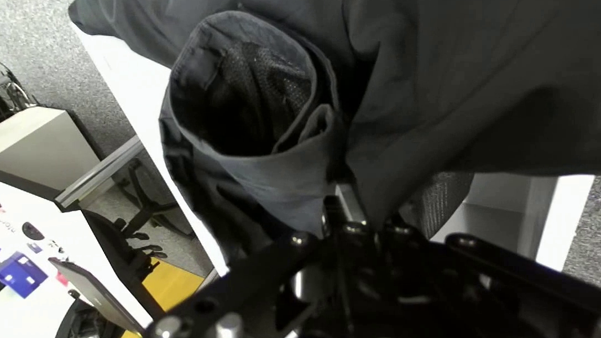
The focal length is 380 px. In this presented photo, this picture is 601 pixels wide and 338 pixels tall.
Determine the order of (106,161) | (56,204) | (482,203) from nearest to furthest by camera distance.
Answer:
(482,203)
(56,204)
(106,161)

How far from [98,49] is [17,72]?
2.388 meters

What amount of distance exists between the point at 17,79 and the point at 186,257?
158.1 centimetres

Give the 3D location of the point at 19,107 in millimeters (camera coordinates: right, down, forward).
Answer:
(-1827, -403, 2370)

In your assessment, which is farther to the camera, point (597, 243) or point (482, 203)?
point (597, 243)

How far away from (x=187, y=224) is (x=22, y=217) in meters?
1.288

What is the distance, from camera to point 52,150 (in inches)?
81.84

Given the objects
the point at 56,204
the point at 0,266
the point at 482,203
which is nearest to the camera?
the point at 482,203

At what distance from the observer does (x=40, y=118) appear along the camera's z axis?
82.30 inches

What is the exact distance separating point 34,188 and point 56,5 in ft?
3.244

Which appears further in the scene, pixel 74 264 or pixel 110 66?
pixel 74 264

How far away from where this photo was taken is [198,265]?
9.071 feet

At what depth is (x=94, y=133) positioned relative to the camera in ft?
7.188

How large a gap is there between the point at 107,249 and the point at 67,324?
4.388 ft

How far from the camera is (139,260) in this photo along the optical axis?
6.465 feet

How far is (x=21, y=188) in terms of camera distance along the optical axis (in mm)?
1007

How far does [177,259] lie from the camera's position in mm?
2877

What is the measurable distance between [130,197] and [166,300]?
37.97 inches

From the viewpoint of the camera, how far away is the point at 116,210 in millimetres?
2410

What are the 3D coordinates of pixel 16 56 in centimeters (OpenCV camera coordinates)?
(-158.5, -62.8, 203.2)

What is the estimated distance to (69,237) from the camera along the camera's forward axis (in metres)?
1.020

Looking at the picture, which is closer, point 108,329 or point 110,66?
point 110,66

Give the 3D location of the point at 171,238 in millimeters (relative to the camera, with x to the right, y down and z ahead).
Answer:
(-922, 492, 2659)
